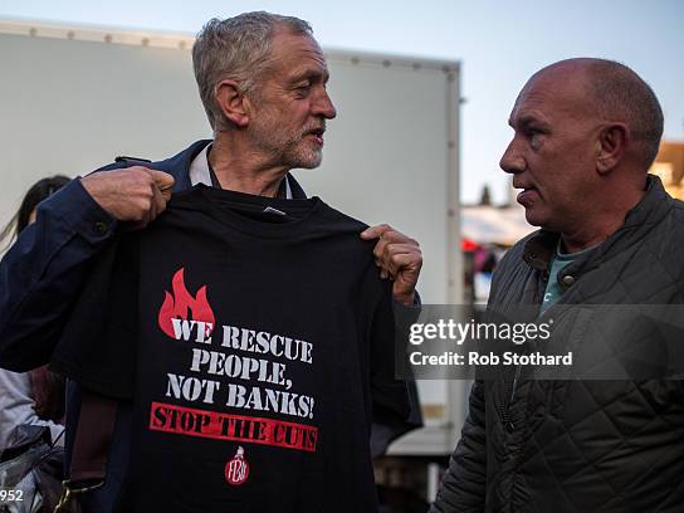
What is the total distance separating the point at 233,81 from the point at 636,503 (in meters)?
1.54

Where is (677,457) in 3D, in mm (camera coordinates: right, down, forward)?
(780, 467, 2149)

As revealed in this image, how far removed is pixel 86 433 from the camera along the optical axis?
2204mm

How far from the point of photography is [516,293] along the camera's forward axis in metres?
2.62

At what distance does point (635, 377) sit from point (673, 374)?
0.08m

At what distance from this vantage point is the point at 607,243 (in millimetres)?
2333

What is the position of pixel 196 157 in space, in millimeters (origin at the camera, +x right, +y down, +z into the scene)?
(-428, -291, 2694)

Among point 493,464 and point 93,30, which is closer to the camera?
point 493,464

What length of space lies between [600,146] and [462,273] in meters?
4.25

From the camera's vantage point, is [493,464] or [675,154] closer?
[493,464]

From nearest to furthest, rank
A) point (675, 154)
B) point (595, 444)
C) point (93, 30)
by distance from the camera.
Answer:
point (595, 444) < point (93, 30) < point (675, 154)

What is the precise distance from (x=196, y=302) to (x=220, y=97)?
0.68 meters

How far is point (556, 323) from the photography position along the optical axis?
2.37 m

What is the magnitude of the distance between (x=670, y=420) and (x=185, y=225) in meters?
1.27

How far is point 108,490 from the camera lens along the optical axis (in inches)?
86.7

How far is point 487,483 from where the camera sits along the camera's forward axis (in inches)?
101

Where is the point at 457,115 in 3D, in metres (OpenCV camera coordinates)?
(0.81, -1.00, 6.49)

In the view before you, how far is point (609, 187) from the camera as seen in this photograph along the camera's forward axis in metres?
2.41

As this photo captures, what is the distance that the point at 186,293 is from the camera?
2.27 m

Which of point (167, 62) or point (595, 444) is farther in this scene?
point (167, 62)

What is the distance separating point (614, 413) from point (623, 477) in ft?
0.49

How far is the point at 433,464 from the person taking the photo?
687 centimetres

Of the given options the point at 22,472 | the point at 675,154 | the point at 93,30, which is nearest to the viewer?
the point at 22,472
